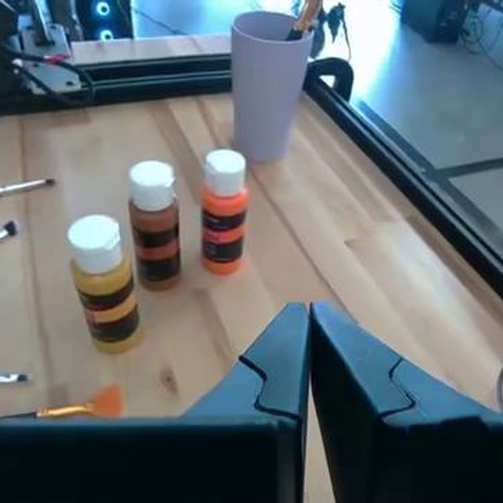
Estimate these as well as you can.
How wide does the hand have to open to take the bottle seen at (101, 267)?
[a] 1.6 cm
[b] 3.1 cm
[c] 5.9 cm
[d] 11.3 cm
[b]
How broad is the white cap seen at (95, 232)?
2.5 cm.
Distance from camera: which is greater, the purple cup or the white cap seen at (95, 232)?
[a] the white cap
[b] the purple cup
[b]
